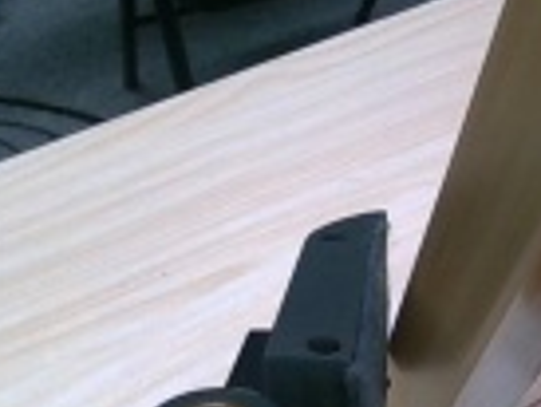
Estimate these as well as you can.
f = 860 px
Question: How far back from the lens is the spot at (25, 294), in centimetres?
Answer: 35.0 centimetres

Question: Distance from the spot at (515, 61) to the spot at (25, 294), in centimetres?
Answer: 30.2 centimetres

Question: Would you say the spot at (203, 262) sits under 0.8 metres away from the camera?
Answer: yep

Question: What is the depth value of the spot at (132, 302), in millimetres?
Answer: 343 millimetres

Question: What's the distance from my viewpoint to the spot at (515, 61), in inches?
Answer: 2.9 inches

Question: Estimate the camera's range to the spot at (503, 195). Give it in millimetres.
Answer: 83 millimetres

